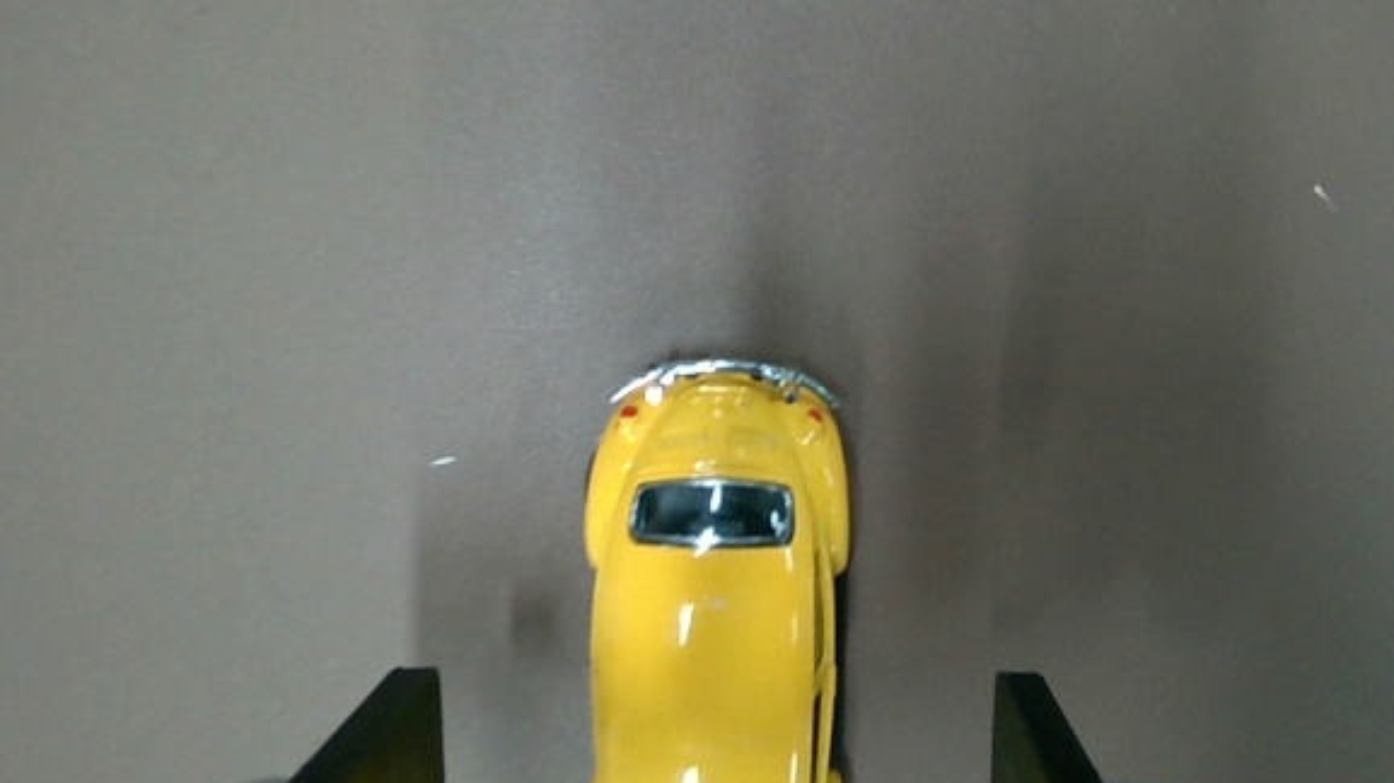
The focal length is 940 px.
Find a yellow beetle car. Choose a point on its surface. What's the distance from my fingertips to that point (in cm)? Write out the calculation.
Where the fingertips would meet: pixel (722, 693), depth ≈ 16.4 cm
Yellow beetle car: pixel (716, 496), depth ≈ 14.6 cm
Forward = object depth − fingertip depth = 14.6 − 16.4 = -1.8 cm
Right of the fingertips ≈ 0.0 cm
Down from the fingertips ≈ -3.8 cm
Straight-line distance = √(forward² + right² + down²) = √((-1.8)² + 0.0² + (-3.8)²) = 4.2 cm
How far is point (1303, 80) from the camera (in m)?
0.170
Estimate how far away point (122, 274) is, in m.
0.177
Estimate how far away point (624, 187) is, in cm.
17.4
